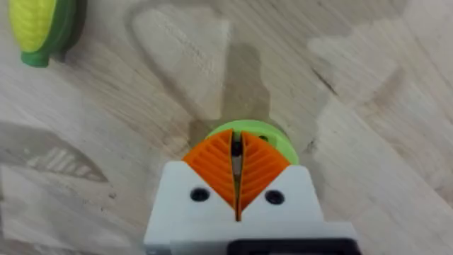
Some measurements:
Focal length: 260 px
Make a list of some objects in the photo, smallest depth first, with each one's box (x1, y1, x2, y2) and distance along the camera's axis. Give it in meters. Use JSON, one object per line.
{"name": "toy corn", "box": [9, 0, 77, 67], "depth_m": 0.164}
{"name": "light green round object", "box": [207, 120, 299, 164], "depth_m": 0.188}

